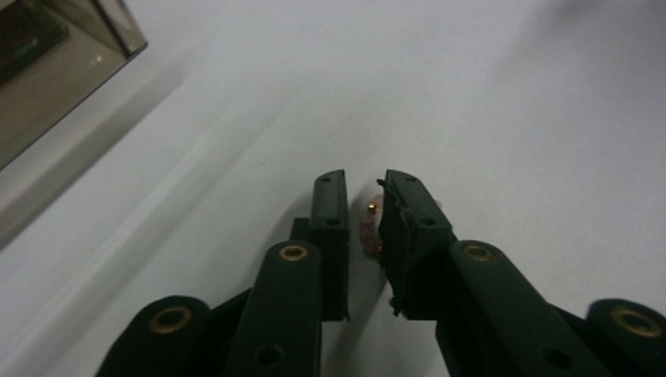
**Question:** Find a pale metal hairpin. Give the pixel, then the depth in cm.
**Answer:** The camera can't see the pale metal hairpin from here.

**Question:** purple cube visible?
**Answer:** nope

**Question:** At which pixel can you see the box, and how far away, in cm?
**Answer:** [54, 77], 13.1 centimeters

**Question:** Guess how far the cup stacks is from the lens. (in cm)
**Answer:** No cup stacks in view, so I can't say.

